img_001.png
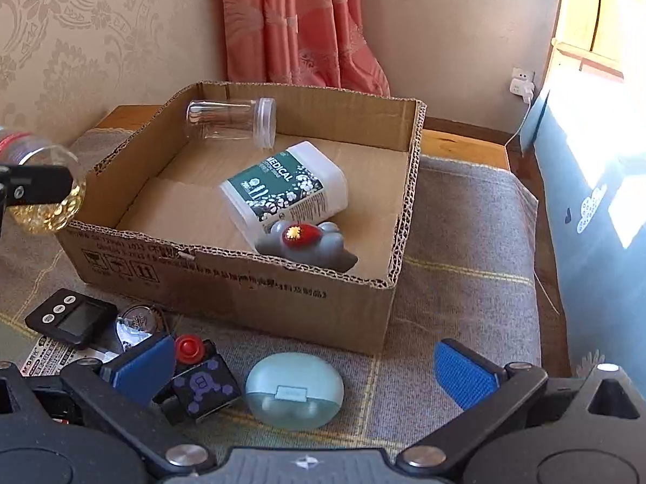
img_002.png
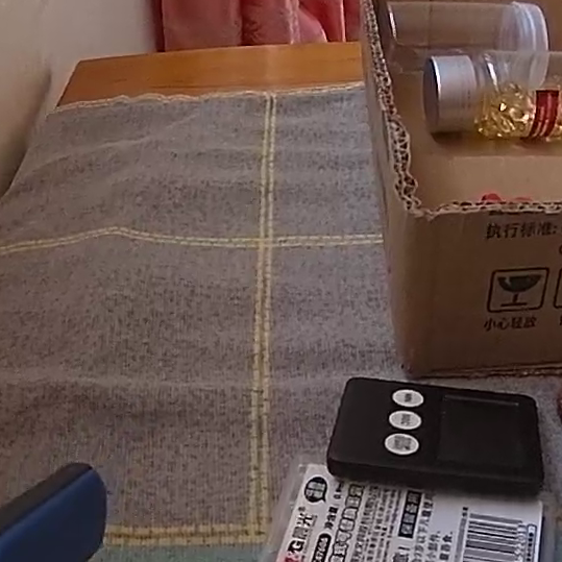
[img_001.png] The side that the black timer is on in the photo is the left.
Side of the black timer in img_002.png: right.
